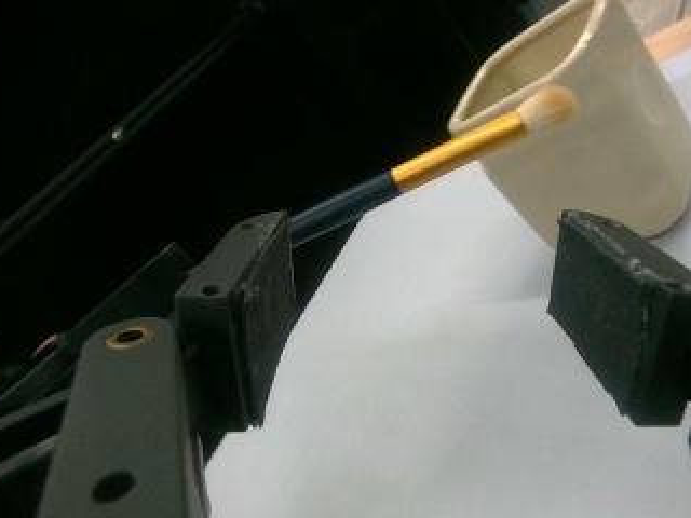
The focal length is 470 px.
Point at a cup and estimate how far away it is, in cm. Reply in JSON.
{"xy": [607, 167], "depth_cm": 21.6}
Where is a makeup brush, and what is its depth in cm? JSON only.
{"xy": [545, 111], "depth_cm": 11.7}
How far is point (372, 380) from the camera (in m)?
0.348
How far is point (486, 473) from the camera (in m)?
0.224
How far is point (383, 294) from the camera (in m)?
0.430
